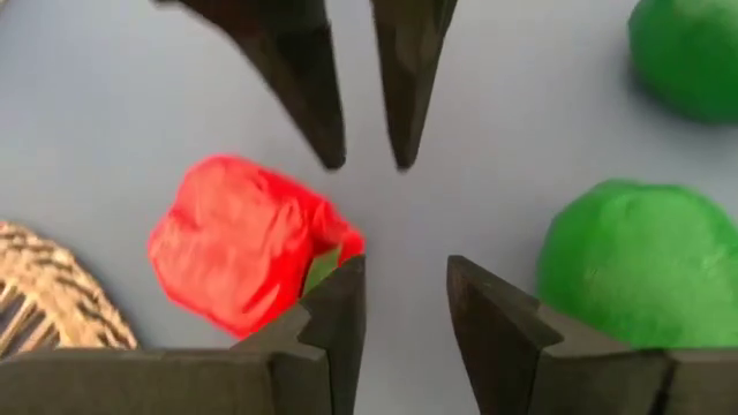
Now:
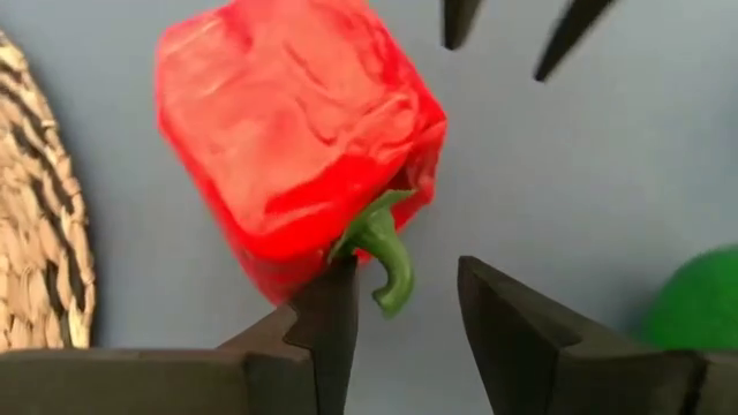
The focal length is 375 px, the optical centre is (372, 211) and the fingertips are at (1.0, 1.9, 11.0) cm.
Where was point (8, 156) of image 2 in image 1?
[79, 325]
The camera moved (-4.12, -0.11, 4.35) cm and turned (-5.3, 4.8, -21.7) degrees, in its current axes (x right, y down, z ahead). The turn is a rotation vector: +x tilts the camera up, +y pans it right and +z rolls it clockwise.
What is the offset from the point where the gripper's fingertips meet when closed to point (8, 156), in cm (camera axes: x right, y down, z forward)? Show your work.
In image 1: (79, 325)
Lens distortion: small
Without the rotation = (79, 325) rotated by (5.3, -4.8, 21.7) degrees = (12, 167)
Disparity in y = 167 - 156 = 11 px
Pixels from centre = 167 - 211 = -44 px
Depth = (focal length * move down - pixels from centre * move ahead) / disparity = (375 * (-0.11) - (-44) * 4.35) / 11 = (-41.25 - (-191.4)) / 11 = 150.15 / 11 = 13.7 cm
Right of the camera: about -13.5 cm
Down from the camera: about -2.0 cm
Offset = (right, down, depth) - fingertips = (-13.5, -2.0, 13.7) - (1.0, 1.9, 11.0) = (-14.5, -3.9, 2.7) cm
Between the fingers? no
